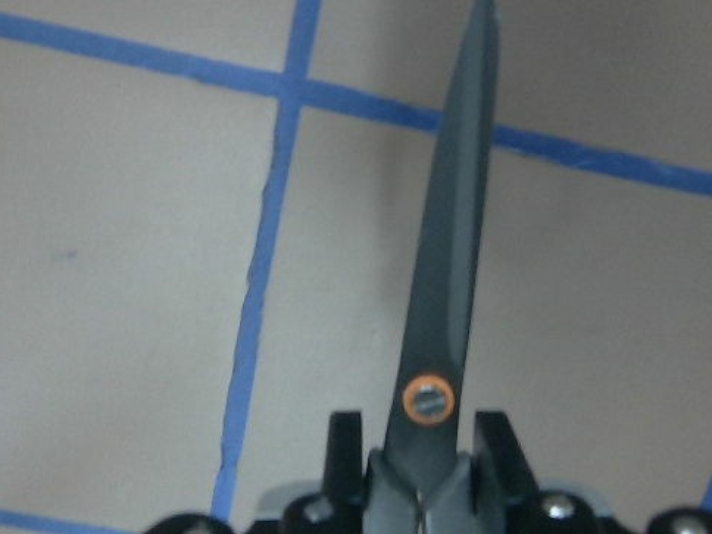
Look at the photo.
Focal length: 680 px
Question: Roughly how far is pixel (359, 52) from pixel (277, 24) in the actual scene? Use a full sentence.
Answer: Pixel (359, 52) and pixel (277, 24) sit about 3.4 cm from each other.

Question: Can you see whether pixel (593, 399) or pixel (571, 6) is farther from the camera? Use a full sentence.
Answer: As for pixel (593, 399) and pixel (571, 6), the farther away is pixel (593, 399).

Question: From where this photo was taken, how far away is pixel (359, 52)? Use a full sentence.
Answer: Along the camera's viewing axis, pixel (359, 52) is 26.7 cm out.

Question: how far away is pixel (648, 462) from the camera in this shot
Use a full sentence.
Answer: In this image, the depth of pixel (648, 462) is roughly 32.3 cm.

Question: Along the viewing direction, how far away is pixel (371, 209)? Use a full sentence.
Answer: The camera is separated from pixel (371, 209) by 28.7 cm.

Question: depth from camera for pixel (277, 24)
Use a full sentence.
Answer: The camera is separated from pixel (277, 24) by 26.5 cm.

